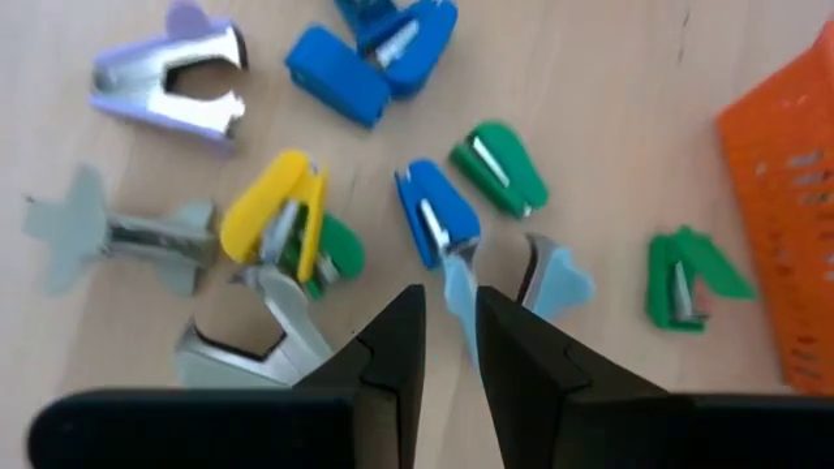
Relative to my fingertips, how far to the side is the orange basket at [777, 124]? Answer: Estimate: 0.125m right.
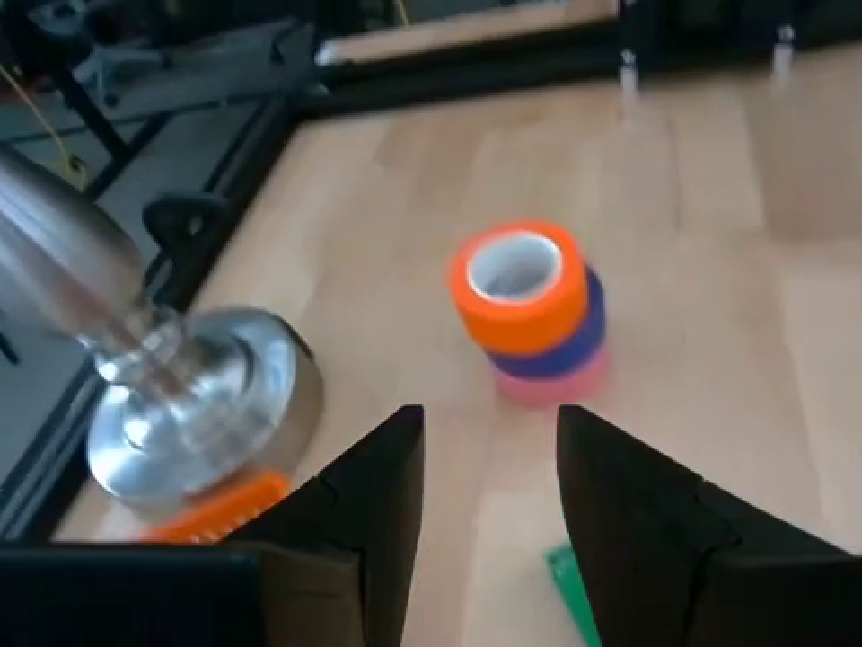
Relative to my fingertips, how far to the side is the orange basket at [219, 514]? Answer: Estimate: 0.098m left.
